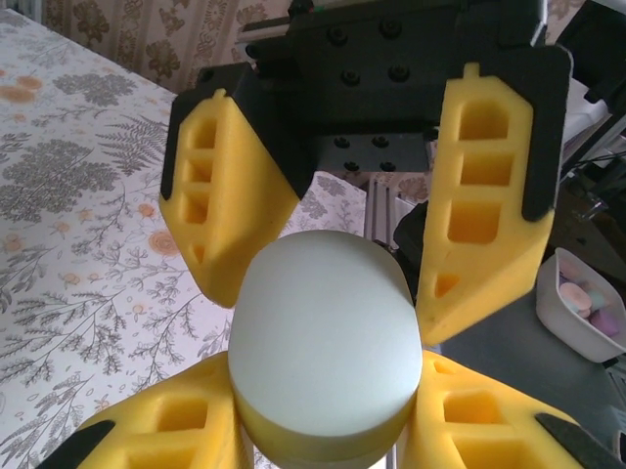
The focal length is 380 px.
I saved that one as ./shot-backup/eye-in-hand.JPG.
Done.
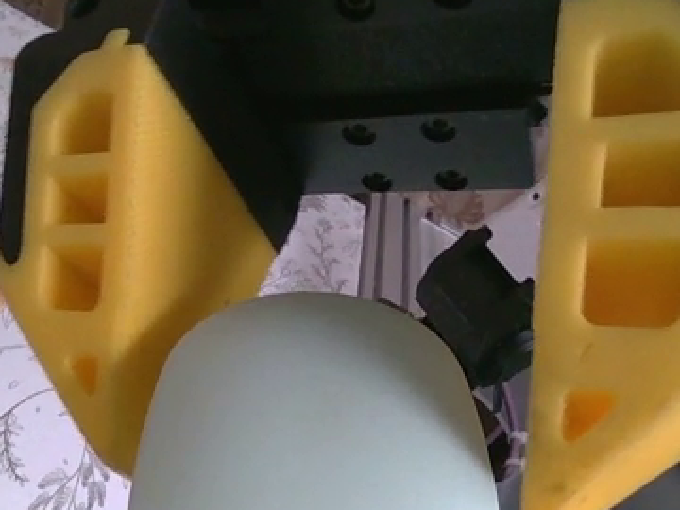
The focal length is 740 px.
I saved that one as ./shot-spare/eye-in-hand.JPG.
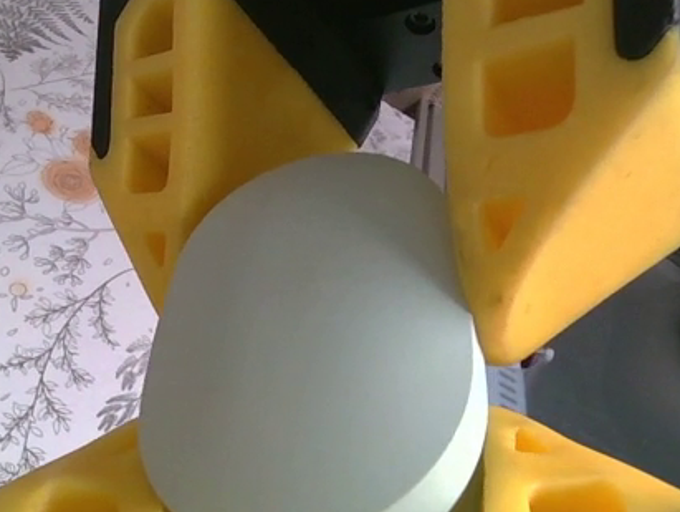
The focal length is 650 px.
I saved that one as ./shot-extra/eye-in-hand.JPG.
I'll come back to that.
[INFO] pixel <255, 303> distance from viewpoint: 0.08 meters
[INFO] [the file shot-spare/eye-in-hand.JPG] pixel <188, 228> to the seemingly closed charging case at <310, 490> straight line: 0.06 meters
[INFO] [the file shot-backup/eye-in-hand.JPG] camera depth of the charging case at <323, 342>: 0.07 meters
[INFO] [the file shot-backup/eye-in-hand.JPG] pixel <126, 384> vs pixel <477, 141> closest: pixel <477, 141>
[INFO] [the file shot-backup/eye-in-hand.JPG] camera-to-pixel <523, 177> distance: 0.08 meters
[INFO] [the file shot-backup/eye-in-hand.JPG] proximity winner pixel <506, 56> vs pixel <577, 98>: pixel <506, 56>
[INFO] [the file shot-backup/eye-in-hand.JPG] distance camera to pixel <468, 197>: 0.08 meters
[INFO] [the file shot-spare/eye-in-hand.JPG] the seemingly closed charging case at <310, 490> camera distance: 0.07 meters
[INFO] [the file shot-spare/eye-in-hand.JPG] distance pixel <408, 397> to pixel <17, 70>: 0.08 meters
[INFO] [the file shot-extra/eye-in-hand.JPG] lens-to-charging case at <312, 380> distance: 0.07 meters
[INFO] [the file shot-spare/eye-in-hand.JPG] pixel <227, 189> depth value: 0.14 meters
